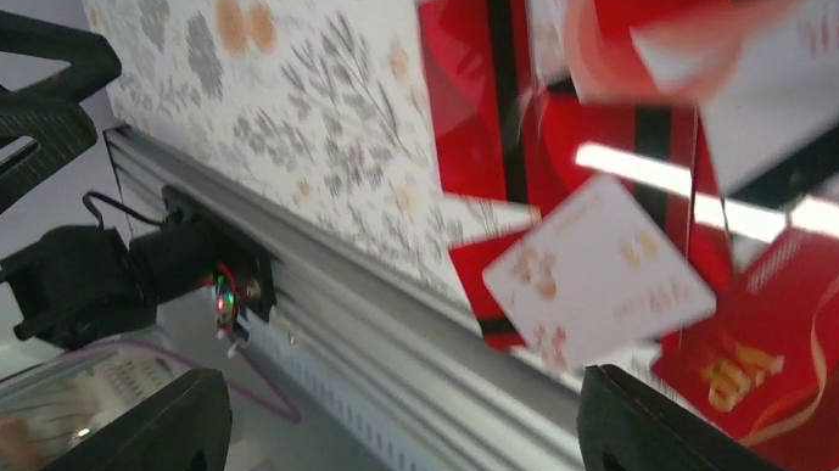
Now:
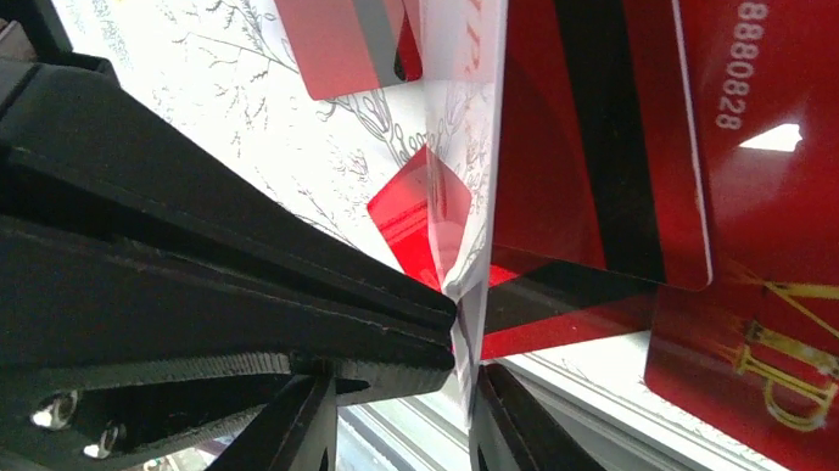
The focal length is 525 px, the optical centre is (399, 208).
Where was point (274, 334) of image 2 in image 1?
moved
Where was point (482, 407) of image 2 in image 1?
on the gripper
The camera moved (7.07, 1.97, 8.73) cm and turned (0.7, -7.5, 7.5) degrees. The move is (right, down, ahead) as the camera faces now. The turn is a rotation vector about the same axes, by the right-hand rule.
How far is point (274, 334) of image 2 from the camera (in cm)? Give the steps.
Match in image 1: it moved, so can't triangulate
Depth by eye ≈ 7.7 cm
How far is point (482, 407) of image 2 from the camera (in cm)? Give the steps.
Match in image 1: it moves with the camera, so can't triangulate
Depth by eye ≈ 8.2 cm
